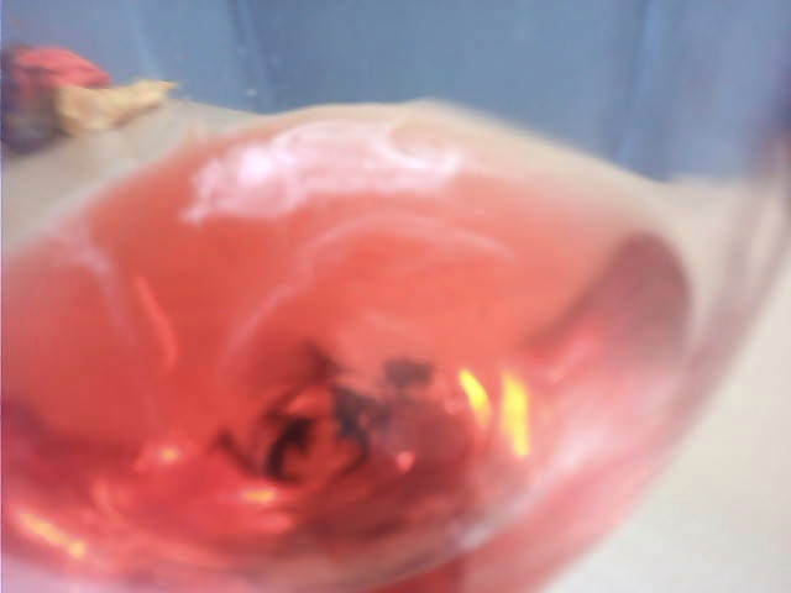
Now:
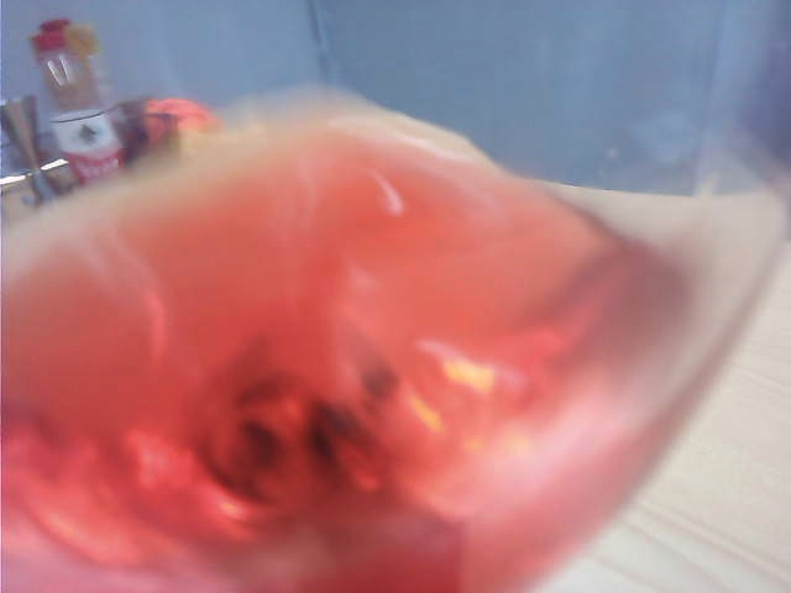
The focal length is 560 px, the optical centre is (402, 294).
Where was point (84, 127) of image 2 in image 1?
out of view
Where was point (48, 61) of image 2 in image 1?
out of view
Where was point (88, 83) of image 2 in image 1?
out of view
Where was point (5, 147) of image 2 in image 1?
out of view
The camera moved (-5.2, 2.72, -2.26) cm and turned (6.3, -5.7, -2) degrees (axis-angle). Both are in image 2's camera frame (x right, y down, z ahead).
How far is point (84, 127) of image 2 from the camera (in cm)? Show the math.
Same point in image 1: out of view, so can't triangulate
Estimated depth ≈ 75.8 cm
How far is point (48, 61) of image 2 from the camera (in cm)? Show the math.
Same point in image 1: out of view, so can't triangulate
Estimated depth ≈ 77.1 cm
